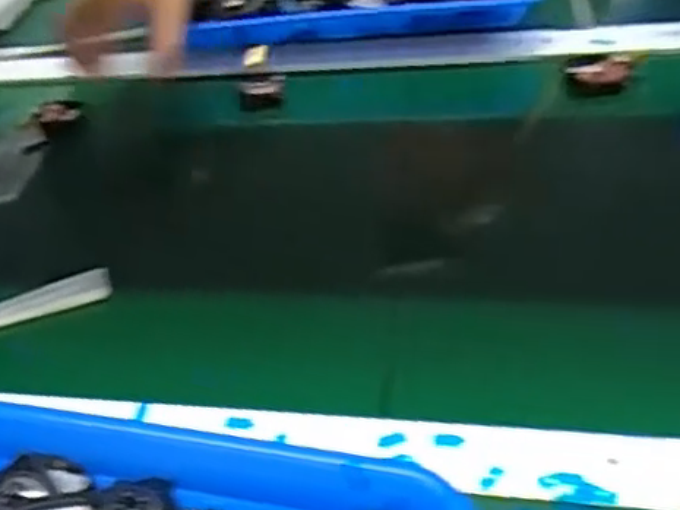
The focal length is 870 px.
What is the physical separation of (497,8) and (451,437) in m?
0.417

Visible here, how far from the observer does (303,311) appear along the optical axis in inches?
44.86

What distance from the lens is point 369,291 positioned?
1159 mm

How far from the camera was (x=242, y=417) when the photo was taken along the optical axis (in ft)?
1.457

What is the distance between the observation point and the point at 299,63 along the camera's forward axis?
73.5cm

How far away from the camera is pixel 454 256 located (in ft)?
3.885

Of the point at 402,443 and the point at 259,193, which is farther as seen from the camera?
the point at 259,193

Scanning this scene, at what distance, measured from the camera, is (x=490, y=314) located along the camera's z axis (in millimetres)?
1233

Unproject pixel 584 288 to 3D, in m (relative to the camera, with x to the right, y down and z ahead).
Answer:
(0.318, 0.050, 1.251)

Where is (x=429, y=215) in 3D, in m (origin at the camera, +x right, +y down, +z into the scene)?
(0.107, -0.047, 1.156)

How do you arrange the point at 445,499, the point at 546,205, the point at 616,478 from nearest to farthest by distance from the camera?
the point at 445,499 → the point at 616,478 → the point at 546,205

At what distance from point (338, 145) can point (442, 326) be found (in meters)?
0.297

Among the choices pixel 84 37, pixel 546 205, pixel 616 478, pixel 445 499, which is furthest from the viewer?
pixel 546 205

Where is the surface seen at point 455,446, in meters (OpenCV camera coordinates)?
(0.054, 0.093, 0.428)

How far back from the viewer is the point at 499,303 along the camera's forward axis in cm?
123.1

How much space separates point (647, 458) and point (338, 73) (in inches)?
17.11

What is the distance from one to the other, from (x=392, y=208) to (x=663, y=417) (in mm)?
511

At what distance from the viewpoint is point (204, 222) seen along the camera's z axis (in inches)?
41.19

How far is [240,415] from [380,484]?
95 millimetres

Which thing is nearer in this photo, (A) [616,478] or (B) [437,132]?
(A) [616,478]

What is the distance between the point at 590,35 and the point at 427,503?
1.590 feet

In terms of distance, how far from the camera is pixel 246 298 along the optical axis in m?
1.102
